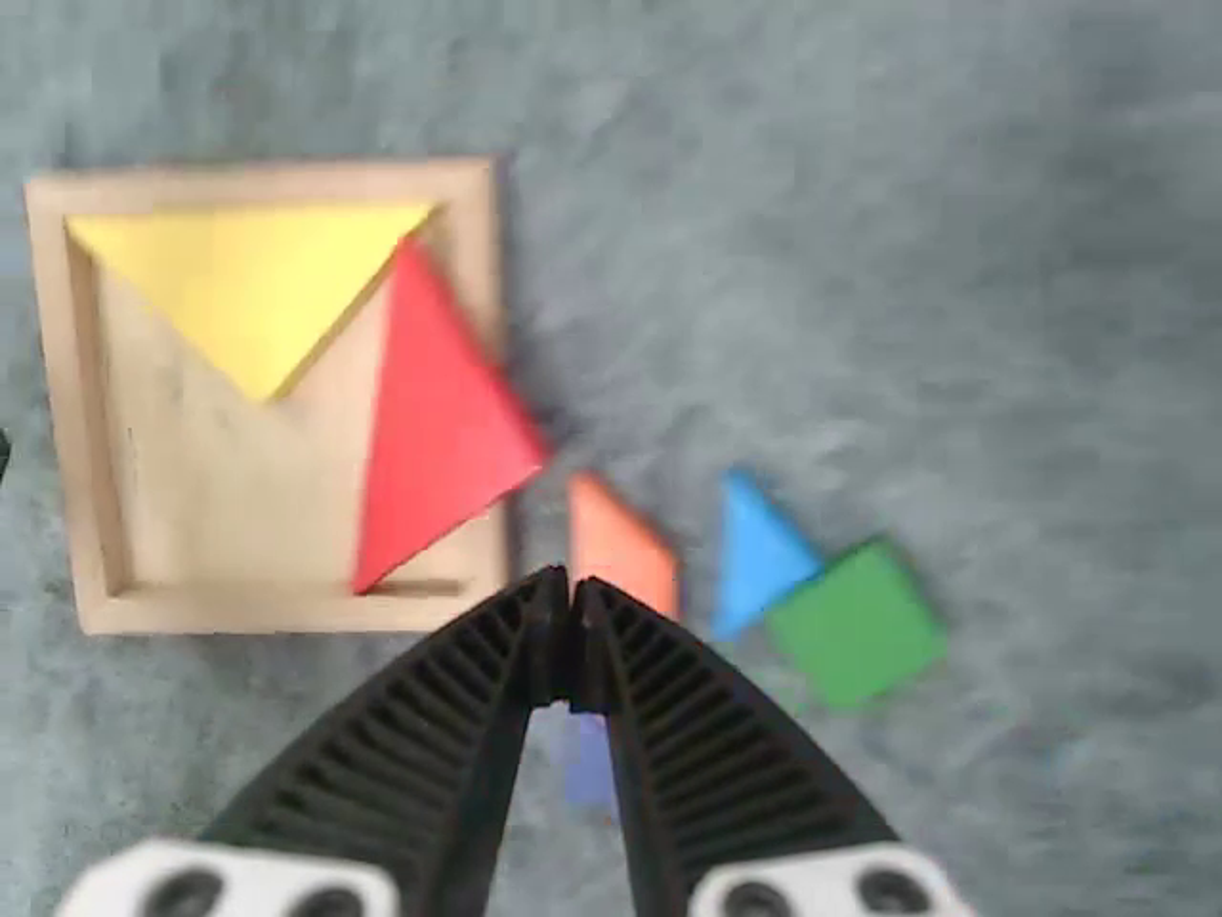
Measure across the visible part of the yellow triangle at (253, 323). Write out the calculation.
True span ≈ 5.0 cm
Edge pixels: (250, 205), (256, 404)
Span in the image = sqrt((256 - 250)^2 + (404 - 205)^2) = 199 px
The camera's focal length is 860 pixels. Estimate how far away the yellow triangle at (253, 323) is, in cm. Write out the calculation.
Distance = focal length * true span / span in the image = 860 * 5.0 / 199 = 21.6 cm
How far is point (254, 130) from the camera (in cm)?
21.6
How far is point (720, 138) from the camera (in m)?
0.210
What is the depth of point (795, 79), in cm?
20.6
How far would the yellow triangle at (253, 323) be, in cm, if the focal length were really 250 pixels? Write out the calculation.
Distance = focal length * true span / span in the image = 250 * 5.0 / 199 = 6.3 cm
